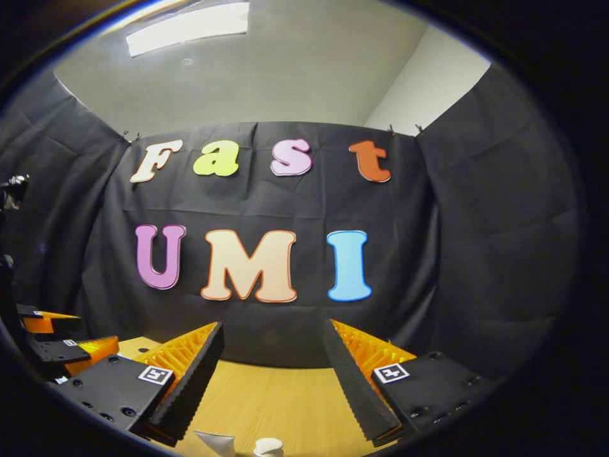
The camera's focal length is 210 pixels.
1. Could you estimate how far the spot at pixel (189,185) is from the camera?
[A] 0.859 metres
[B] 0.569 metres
[A]
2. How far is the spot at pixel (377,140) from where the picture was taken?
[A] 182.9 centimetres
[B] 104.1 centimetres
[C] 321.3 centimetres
[B]
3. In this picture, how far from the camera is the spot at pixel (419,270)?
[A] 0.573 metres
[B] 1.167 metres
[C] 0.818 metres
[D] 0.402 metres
[C]
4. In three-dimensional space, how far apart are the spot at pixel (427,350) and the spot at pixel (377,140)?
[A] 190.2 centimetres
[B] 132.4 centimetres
[B]
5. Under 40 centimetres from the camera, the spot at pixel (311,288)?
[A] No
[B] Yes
[A]
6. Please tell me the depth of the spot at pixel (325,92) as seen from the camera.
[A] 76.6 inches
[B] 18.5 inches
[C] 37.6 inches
[A]
